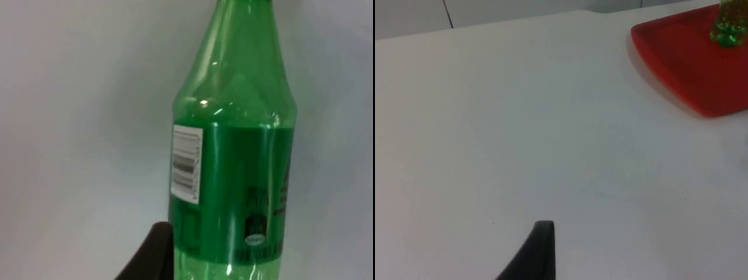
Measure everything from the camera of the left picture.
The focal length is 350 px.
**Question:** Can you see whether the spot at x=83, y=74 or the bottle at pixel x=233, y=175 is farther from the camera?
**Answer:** spot at x=83, y=74

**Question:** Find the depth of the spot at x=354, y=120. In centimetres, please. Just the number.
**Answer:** 21.7

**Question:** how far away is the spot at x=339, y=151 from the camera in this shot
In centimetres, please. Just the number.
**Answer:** 21.9

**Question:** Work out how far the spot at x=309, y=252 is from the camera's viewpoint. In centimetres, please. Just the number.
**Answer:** 22.7

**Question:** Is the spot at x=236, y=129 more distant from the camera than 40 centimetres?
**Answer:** no

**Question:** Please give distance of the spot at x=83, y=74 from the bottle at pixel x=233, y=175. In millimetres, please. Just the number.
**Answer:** 113

